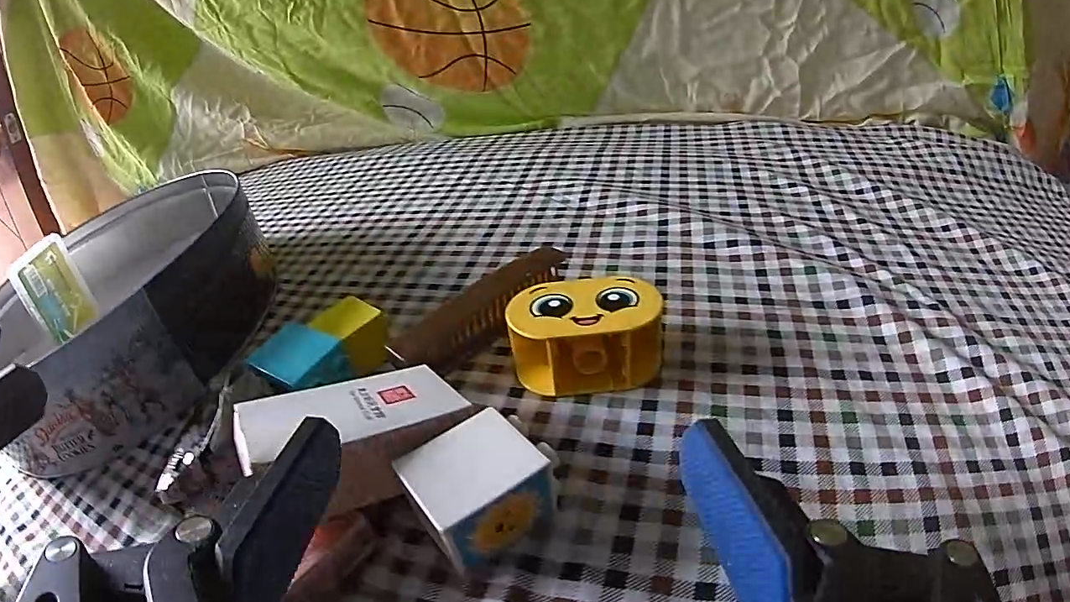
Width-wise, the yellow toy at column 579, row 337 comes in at 5.9cm.
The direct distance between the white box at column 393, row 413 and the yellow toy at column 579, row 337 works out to 7.2cm.
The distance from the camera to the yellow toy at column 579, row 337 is 18.7cm.
